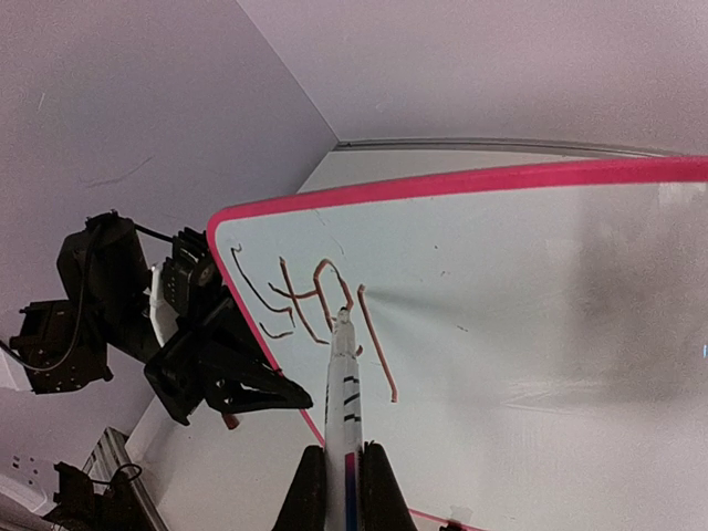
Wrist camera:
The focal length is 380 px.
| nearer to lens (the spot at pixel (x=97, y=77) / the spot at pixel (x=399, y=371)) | The spot at pixel (x=399, y=371). |
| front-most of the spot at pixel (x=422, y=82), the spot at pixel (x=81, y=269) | The spot at pixel (x=81, y=269). |
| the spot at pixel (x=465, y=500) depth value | 22.0 centimetres. |
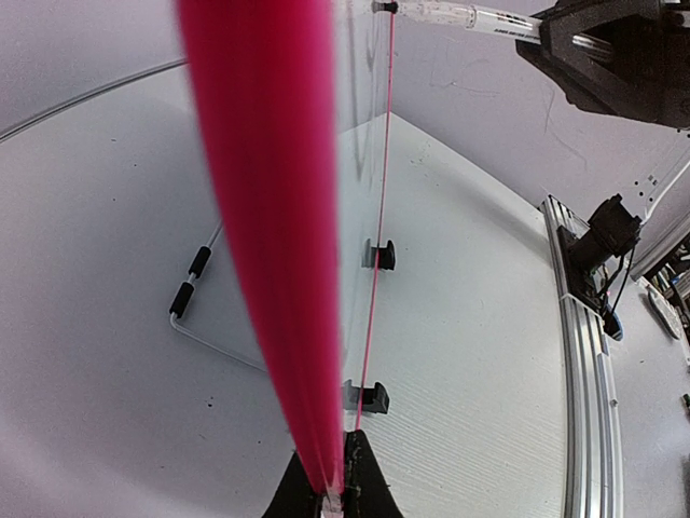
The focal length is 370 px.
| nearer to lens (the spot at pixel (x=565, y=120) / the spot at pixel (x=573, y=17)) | The spot at pixel (x=573, y=17). |
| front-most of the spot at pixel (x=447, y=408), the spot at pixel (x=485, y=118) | The spot at pixel (x=447, y=408). |
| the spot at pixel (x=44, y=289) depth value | 21.7 centimetres. |
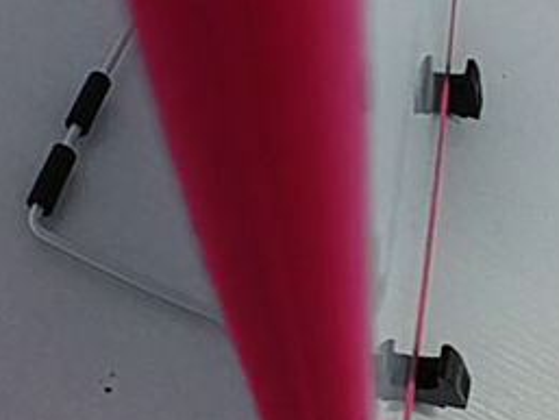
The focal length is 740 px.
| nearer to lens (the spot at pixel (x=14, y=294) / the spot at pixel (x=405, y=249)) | The spot at pixel (x=14, y=294). |
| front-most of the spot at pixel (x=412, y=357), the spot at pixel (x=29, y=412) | The spot at pixel (x=29, y=412). |
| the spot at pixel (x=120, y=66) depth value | 31.5 centimetres. |
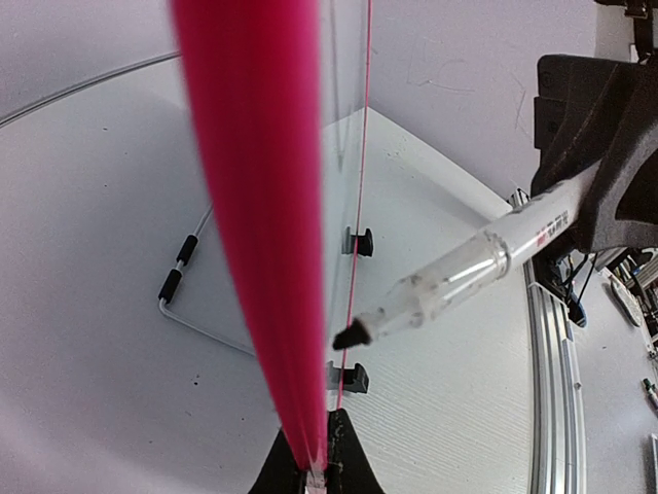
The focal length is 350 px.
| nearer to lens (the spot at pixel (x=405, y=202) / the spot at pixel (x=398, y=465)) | The spot at pixel (x=398, y=465). |
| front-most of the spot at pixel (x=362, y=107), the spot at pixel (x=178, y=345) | The spot at pixel (x=178, y=345). |
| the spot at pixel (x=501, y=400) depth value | 31.8 centimetres. |
